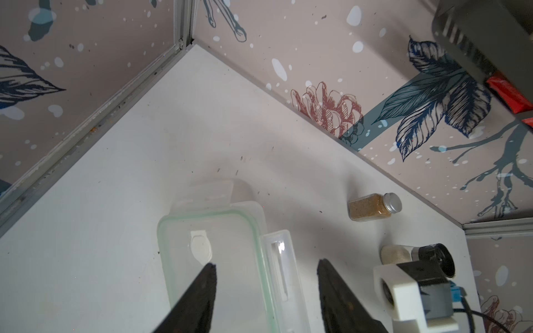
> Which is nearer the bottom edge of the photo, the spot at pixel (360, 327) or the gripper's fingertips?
The spot at pixel (360, 327).
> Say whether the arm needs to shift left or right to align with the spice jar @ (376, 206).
Right.
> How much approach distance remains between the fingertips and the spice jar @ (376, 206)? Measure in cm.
Approximately 28.6 cm.
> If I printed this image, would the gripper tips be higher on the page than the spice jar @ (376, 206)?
No.
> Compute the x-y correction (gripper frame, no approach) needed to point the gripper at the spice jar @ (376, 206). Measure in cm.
Right 26.1 cm, down 19.5 cm.
